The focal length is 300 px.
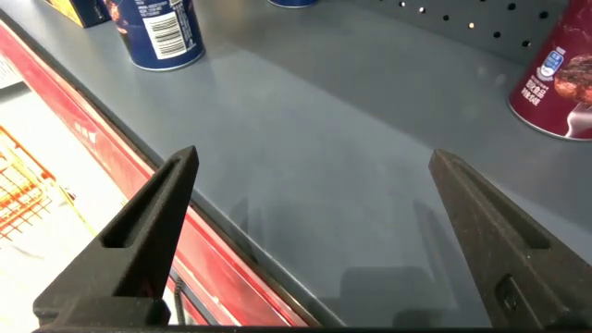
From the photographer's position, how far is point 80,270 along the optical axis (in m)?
0.068

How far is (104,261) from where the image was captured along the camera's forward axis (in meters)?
0.070

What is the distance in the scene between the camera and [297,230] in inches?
6.60

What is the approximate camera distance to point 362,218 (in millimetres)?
172

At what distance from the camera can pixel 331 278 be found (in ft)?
0.496

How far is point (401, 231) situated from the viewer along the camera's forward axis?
0.167 meters

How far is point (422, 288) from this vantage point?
14.8 cm

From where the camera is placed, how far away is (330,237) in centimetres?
16.5

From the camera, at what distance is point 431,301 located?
0.472ft
